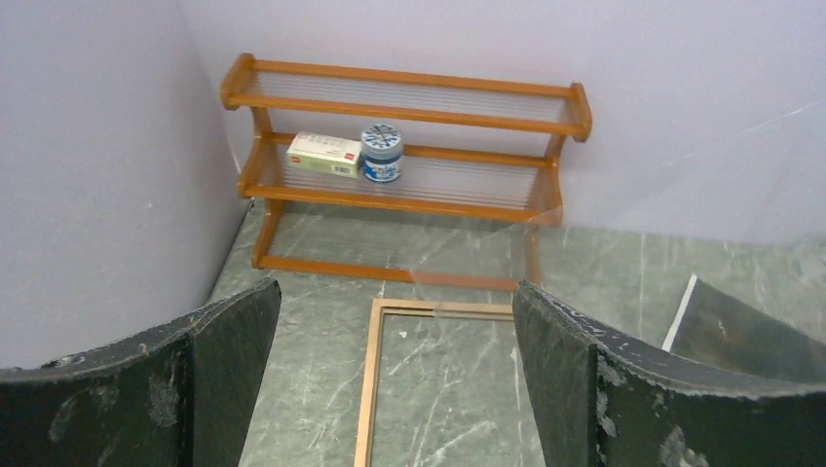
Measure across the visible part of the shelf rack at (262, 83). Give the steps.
Real span ≈ 49.6 cm
Opposite edges: (246, 160), (559, 188)
Apparent span = sqrt((559 - 246)^2 + (188 - 160)^2) = 314 px
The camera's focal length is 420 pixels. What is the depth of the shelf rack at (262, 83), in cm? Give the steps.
Distance = focal length * real span / apparent span = 420 * 49.6 / 314 = 66.3 cm
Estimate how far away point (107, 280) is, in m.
0.49
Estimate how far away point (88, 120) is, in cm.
43.6
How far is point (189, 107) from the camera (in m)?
0.61
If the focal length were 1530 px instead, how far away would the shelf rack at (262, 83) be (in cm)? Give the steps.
Distance = focal length * real span / apparent span = 1530 * 49.6 / 314 = 241.7 cm
